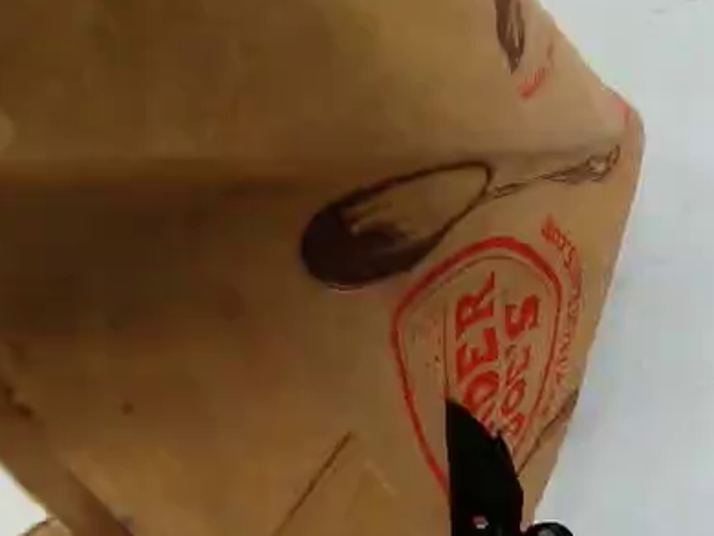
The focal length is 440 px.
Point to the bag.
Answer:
(189, 258)

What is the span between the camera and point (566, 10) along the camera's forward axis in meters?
0.318

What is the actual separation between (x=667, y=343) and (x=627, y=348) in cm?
3.5

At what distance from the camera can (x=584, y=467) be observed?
0.376 m

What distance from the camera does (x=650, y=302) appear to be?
33.7 centimetres

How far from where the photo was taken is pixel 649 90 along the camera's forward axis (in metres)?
0.313

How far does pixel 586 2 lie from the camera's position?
1.030 feet

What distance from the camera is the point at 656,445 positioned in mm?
356

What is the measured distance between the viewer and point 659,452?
1.169ft

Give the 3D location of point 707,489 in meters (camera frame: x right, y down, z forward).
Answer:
(0.348, 0.217, 0.351)

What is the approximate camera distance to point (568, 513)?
389 millimetres

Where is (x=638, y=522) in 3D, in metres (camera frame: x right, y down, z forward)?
(0.289, 0.262, 0.375)
